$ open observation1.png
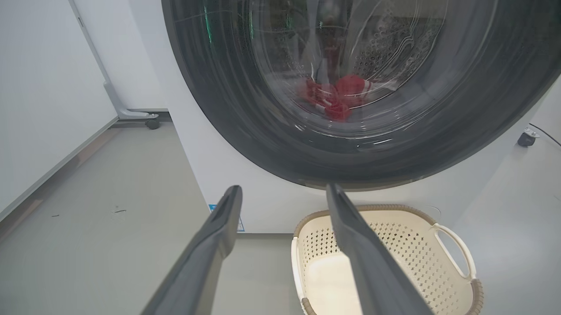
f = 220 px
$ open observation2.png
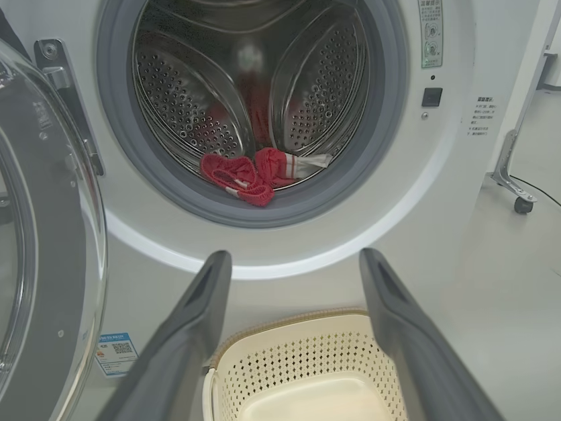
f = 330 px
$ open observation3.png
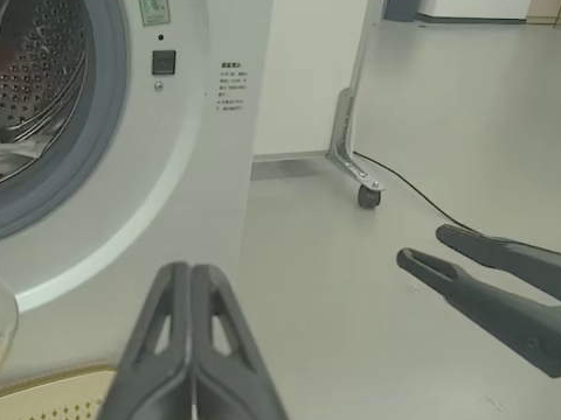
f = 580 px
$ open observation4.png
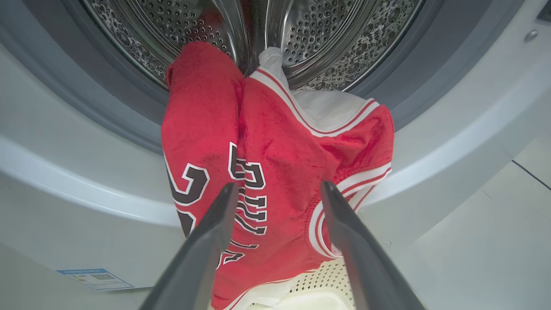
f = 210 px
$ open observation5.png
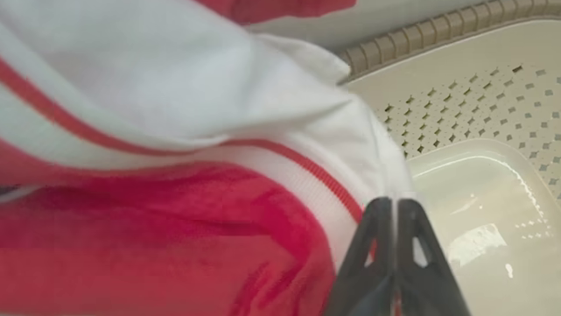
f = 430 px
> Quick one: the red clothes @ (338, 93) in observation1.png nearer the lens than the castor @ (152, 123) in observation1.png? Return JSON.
{"value": true}
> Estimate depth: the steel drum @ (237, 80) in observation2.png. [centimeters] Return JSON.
{"value_cm": 63.6}
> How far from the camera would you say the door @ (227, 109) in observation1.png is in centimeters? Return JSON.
{"value_cm": 28.3}
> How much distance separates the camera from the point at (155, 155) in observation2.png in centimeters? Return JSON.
{"value_cm": 35.5}
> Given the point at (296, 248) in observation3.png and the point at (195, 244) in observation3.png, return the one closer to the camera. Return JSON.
{"value": "point at (195, 244) in observation3.png"}
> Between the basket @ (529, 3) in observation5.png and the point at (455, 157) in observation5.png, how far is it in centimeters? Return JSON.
{"value_cm": 11.6}
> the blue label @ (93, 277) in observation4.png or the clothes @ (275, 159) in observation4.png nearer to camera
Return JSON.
{"value": "clothes"}
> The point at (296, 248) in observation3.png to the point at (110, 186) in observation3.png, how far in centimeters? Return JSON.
{"value_cm": 62.3}
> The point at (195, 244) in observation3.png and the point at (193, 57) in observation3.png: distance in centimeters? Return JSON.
{"value_cm": 18.2}
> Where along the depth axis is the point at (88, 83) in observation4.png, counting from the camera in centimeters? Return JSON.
{"value_cm": 12.6}
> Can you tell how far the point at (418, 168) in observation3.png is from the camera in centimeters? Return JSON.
{"value_cm": 149.4}
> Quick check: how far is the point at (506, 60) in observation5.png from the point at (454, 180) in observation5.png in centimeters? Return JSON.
{"value_cm": 10.5}
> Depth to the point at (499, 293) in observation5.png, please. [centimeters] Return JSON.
{"value_cm": 23.5}
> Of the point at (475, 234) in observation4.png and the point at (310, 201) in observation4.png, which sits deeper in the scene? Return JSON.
{"value": "point at (475, 234) in observation4.png"}
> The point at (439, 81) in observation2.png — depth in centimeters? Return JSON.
{"value_cm": 34.1}
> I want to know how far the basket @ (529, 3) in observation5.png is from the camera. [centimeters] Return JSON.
{"value_cm": 13.4}
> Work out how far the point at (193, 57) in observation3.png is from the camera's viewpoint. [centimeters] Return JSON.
{"value_cm": 46.5}
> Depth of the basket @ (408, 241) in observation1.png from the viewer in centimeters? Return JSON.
{"value_cm": 42.8}
